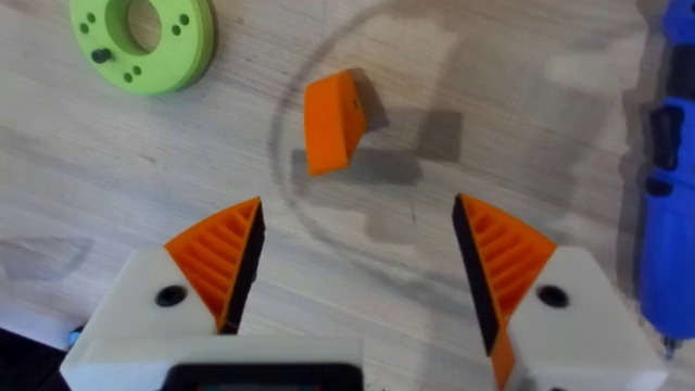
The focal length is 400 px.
Find the depth of the orange ribbed wedge at (330, 120). I need it in cm.
18.8 cm
distance the orange ribbed wedge at (330, 120) and the spot at (409, 351)
I need it in cm.
23.4 cm
I'm trying to tell which is farther from the camera, the spot at (409, 351) or the spot at (655, 266).
The spot at (409, 351)
Depth of the spot at (658, 33) from the viewer, in cm?
22.8 cm
Camera-to-spot at (517, 41) range, in cm?
23.9 cm
how far the spot at (517, 41) from the spot at (442, 110)
I need it in cm.
5.9 cm
The spot at (274, 234) vs the spot at (579, 314), which is nearer the lens?
The spot at (579, 314)
what is distance of the spot at (442, 110) to the camera
I need it in cm.
26.0 cm
